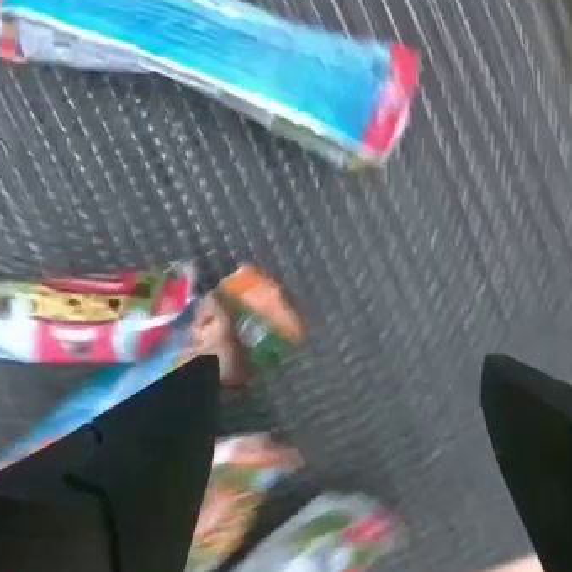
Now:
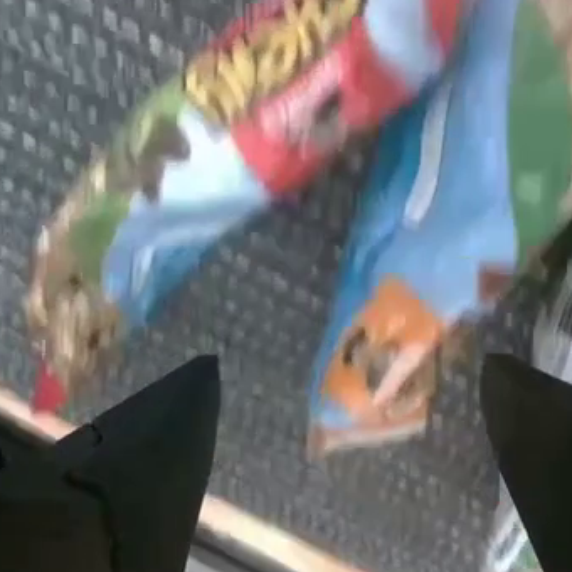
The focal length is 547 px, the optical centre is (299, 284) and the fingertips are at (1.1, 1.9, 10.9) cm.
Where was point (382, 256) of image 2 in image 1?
[74, 419]
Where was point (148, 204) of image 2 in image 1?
out of view
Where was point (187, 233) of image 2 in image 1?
out of view
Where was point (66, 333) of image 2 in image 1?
out of view
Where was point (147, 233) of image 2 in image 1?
out of view
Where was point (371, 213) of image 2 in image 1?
[81, 396]
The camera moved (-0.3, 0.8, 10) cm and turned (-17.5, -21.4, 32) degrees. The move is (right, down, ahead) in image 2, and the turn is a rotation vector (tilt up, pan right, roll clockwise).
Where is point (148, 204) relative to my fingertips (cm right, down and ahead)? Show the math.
In image 1: out of view, so can't triangulate
Depth ≈ 10.0 cm
Right of the camera = (x - centre x) · depth / focal length = (148 - 299) · 10.0 / 547 = -2.8 cm
Down from the camera = (y - centre y) · depth / focal length = (204 - 284) · 10.0 / 547 = -1.5 cm
Offset = (right, down, depth) - fingertips = (-2.8, -1.5, 10.0) - (1.1, 1.9, 10.9) = (-3.9, -3.4, -0.9) cm
Between the fingers? no
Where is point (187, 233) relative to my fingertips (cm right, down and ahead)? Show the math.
In image 1: out of view, so can't triangulate
Depth ≈ 10.6 cm
Right of the camera = (x - centre x) · depth / focal length = (187 - 299) · 10.6 / 547 = -2.2 cm
Down from the camera = (y - centre y) · depth / focal length = (233 - 284) · 10.6 / 547 = -1.0 cm
Offset = (right, down, depth) - fingertips = (-2.2, -1.0, 10.6) - (1.1, 1.9, 10.9) = (-3.3, -2.9, -0.3) cm
Between the fingers? no
